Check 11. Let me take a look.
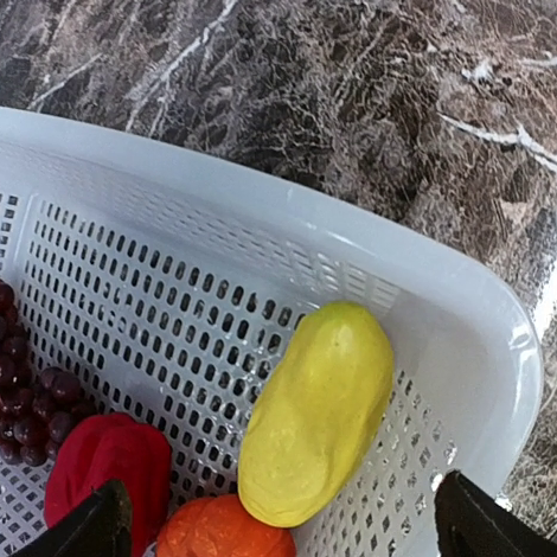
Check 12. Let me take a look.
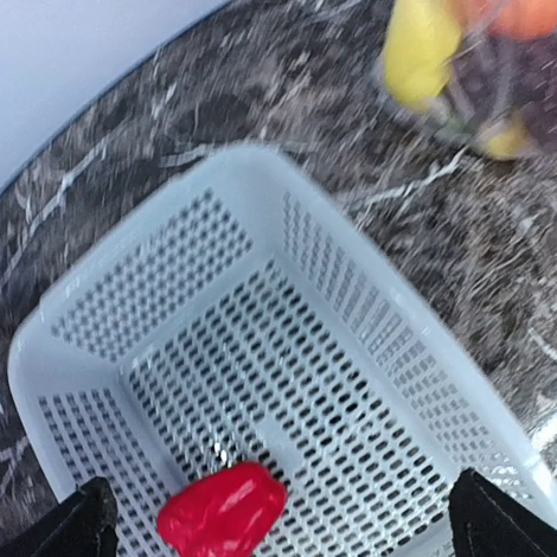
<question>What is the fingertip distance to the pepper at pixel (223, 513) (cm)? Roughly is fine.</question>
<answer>I estimate 18 cm.</answer>
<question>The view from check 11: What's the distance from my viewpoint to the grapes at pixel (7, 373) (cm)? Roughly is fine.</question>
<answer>Depth: 23 cm.</answer>
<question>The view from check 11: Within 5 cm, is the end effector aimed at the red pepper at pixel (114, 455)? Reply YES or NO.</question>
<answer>NO</answer>
